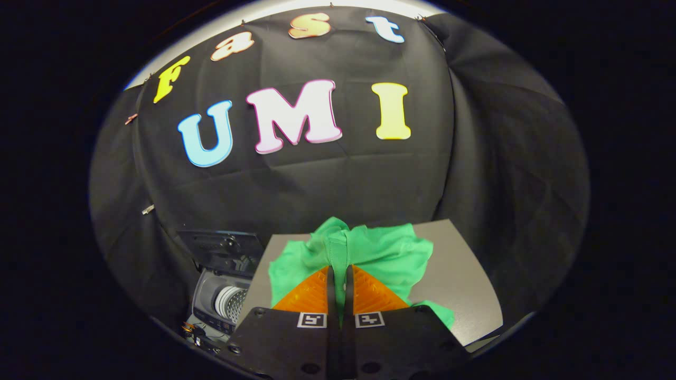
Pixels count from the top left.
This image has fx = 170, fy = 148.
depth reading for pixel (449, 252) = 242 millimeters
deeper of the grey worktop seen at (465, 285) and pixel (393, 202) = pixel (393, 202)
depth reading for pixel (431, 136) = 693 millimeters
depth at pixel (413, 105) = 618 millimeters
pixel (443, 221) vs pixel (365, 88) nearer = pixel (443, 221)
